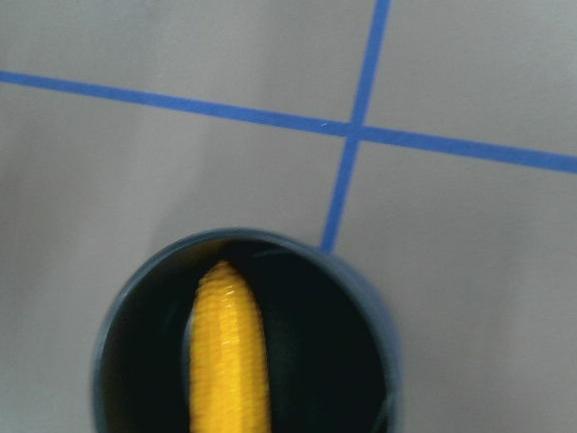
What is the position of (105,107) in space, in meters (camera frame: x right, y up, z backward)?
(-0.152, 0.091, -0.382)

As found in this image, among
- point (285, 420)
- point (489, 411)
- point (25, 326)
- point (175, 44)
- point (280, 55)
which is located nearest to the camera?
point (489, 411)

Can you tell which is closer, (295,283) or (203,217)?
(295,283)

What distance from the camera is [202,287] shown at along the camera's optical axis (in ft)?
1.022

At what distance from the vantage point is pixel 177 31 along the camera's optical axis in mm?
366

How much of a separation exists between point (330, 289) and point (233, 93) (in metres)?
0.163

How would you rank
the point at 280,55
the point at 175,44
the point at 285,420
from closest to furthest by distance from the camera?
the point at 285,420, the point at 280,55, the point at 175,44

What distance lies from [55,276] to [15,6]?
252 mm

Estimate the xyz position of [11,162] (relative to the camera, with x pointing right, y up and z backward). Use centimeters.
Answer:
(-24.7, 4.8, -40.9)

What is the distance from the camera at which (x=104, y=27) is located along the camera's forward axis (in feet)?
1.273

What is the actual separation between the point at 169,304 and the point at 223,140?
0.127 metres

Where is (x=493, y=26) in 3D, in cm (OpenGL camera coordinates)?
(13.1, 12.2, -29.4)

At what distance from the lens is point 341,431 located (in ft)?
0.995

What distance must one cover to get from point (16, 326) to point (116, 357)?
0.174m

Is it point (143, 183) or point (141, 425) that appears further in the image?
point (143, 183)

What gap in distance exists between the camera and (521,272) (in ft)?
0.919

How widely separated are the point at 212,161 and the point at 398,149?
0.137 metres

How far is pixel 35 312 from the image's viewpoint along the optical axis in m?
0.390

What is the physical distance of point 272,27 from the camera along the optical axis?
1.119ft

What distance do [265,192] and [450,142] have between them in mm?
130

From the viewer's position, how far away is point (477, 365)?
0.284 metres

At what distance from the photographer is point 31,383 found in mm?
387

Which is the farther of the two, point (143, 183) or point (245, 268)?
point (143, 183)
